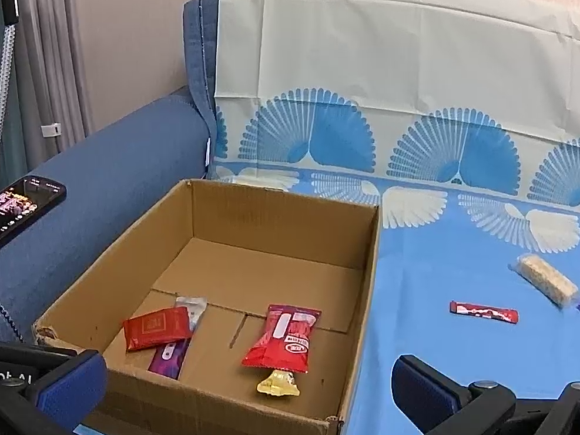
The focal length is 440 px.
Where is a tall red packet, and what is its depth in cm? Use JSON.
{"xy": [160, 327], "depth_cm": 48.0}
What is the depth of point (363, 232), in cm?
57.1
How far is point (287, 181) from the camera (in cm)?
87.2
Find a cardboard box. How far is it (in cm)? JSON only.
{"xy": [245, 247], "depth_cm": 64.9}
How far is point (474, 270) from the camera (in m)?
0.629
